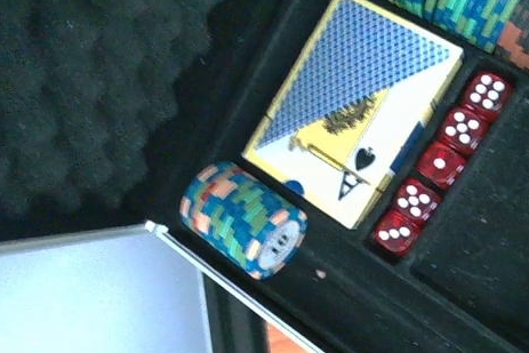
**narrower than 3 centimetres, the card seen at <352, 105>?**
No

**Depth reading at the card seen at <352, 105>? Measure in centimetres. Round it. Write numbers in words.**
Twenty centimetres

